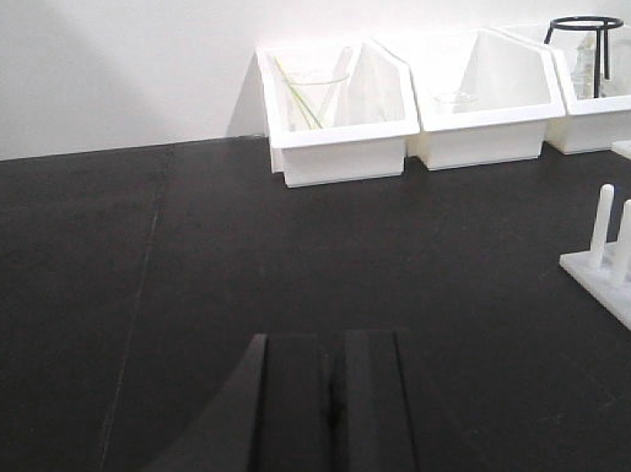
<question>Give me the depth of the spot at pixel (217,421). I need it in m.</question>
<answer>0.088 m.</answer>
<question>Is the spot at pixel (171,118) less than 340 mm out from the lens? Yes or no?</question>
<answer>No.</answer>
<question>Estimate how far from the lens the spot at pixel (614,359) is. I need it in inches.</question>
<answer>14.7 in.</answer>
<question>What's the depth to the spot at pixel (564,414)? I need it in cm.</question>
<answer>33.7 cm.</answer>
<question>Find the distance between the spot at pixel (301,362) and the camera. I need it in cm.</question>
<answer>10.3 cm.</answer>
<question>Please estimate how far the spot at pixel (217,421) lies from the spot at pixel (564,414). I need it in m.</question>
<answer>0.302 m.</answer>
